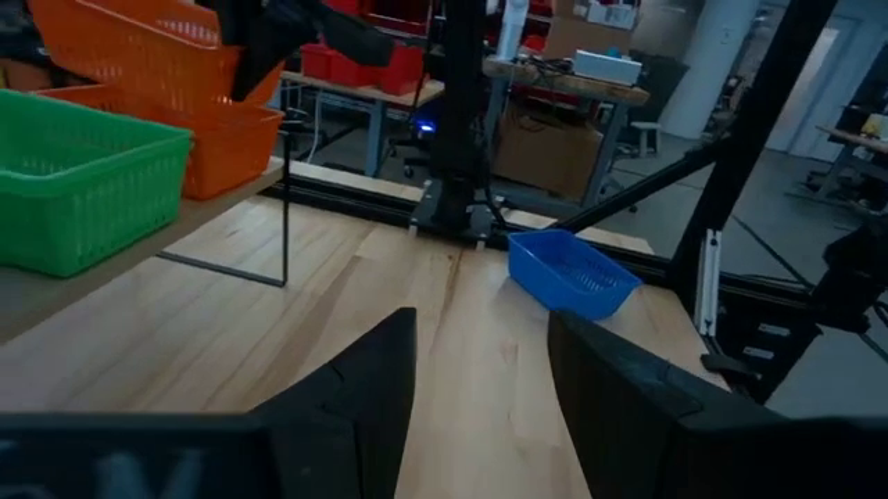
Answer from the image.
Straight-line range from the fingertips to the green basket at (60, 200): twenty-four centimetres.
The remaining forward travel before the fingers are even with the orange basket at (143, 46) is twenty-five centimetres.
Compared with the jaws, the orange basket at (143, 46) is off to the left.
On the wrist cam picture, the orange basket at (143, 46) is away from where the fingers aim, vertically, by nine centimetres up.
